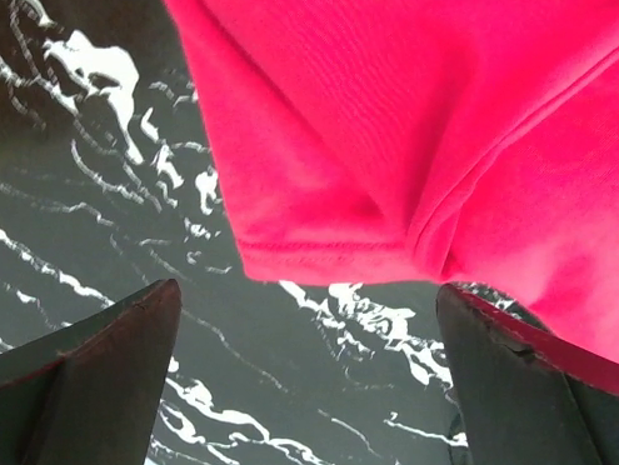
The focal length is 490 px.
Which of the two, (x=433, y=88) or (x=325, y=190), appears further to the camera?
(x=325, y=190)

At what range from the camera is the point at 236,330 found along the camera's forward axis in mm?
265

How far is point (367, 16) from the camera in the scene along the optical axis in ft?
0.50

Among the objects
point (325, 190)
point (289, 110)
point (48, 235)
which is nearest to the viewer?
point (289, 110)

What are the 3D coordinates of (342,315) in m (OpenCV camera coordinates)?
(0.016, 0.041, 0.242)

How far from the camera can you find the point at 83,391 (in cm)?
9.0

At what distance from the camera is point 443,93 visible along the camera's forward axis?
150mm

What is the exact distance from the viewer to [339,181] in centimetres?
19.2

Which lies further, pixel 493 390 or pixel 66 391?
pixel 493 390

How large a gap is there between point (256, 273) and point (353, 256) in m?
0.05

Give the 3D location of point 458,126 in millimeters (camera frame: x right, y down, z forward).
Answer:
(45, -32, 145)

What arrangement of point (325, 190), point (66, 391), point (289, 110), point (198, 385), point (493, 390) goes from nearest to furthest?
1. point (66, 391)
2. point (493, 390)
3. point (289, 110)
4. point (325, 190)
5. point (198, 385)

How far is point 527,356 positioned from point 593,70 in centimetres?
8.5

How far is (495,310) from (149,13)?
15.8 centimetres

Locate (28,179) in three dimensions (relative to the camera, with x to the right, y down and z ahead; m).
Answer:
(-0.138, -0.026, 0.238)

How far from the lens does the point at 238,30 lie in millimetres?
161

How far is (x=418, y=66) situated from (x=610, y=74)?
0.06m

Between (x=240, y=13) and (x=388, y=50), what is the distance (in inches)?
1.93

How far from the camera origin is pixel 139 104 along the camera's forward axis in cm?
20.2

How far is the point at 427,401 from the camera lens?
0.26 metres

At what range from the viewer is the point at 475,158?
14.2 centimetres

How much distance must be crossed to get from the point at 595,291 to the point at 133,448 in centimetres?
15.6
